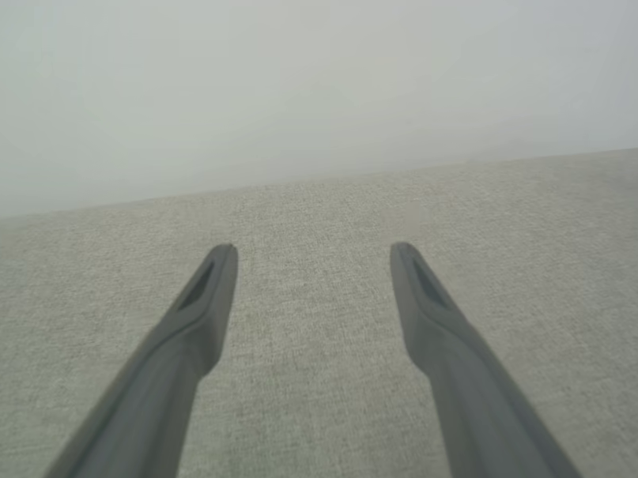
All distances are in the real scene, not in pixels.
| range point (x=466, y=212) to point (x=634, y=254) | 0.10 m. |
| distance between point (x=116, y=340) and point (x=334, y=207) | 0.17 m. |
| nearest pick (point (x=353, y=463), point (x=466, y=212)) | Point (x=353, y=463). |
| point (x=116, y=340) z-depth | 0.19 m. |
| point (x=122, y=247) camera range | 0.26 m. |
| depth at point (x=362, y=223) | 0.27 m. |
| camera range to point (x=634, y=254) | 0.22 m. |
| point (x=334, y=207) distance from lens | 0.29 m. |
